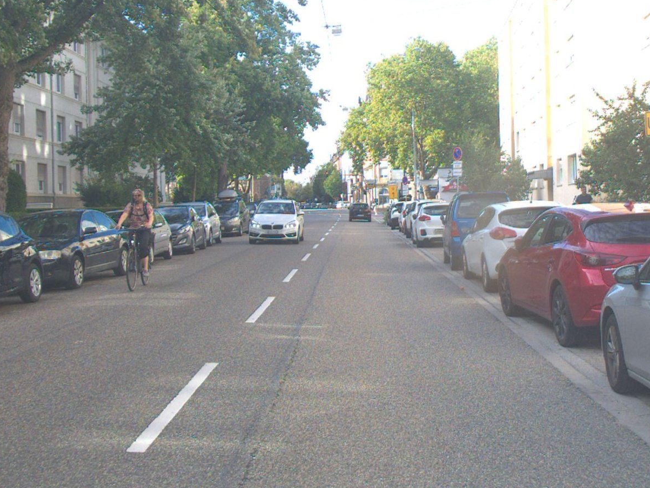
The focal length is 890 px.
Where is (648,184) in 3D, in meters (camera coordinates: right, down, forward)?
(9.79, -1.72, 26.30)

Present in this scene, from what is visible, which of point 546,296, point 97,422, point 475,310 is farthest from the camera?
point 475,310

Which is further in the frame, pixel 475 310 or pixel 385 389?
pixel 475 310

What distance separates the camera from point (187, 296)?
577 inches

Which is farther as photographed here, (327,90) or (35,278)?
(327,90)

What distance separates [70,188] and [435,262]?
40776mm

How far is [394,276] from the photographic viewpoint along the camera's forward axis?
1847cm

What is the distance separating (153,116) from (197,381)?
36152 millimetres

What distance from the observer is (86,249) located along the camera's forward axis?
17.1 m

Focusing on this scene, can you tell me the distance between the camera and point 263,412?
6777 millimetres

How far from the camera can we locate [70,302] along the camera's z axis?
1465 centimetres

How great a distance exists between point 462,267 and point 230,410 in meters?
14.0

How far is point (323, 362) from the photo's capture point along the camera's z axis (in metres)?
8.91

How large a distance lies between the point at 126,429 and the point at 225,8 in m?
24.7

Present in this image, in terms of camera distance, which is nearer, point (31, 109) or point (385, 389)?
point (385, 389)

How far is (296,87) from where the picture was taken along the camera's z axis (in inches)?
2664

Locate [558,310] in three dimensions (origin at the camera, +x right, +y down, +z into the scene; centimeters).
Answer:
(260, 71, 976)

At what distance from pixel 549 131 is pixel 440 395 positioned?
45408mm

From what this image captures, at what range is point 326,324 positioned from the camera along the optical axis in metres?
11.4

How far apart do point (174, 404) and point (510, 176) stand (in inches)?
1898

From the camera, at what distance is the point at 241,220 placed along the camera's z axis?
4134 cm

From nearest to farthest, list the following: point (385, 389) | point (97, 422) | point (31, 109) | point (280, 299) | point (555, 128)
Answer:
point (97, 422) → point (385, 389) → point (280, 299) → point (555, 128) → point (31, 109)

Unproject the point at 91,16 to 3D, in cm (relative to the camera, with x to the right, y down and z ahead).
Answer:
(-707, -657, 2723)
